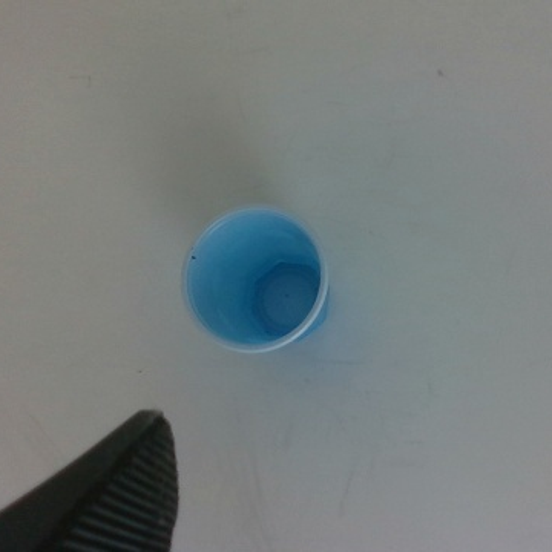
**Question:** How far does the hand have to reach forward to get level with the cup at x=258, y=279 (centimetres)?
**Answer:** About 28.1 centimetres along the axis.

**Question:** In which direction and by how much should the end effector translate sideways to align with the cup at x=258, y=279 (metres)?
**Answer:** It's 0.061 metres to the left.

